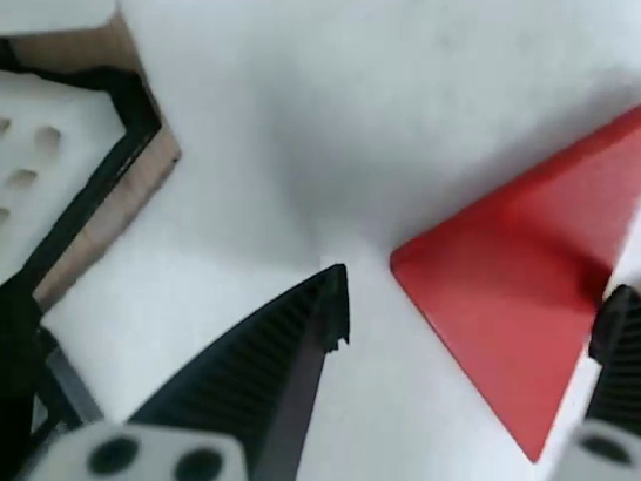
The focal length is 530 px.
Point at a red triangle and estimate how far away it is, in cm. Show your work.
Location: (526, 259)
Edge pixels: (449, 218), (607, 282)
Size in the image = √((607 − 449)² + (282 − 218)²) = 170 px
Physical size ≈ 4.1 cm
Distance = focal length × physical size ÷ size in the image = 530 × 4.1 ÷ 170 = 12.8 cm
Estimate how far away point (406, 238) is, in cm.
12.3
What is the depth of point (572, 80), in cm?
10.8
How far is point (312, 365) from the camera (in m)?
0.106
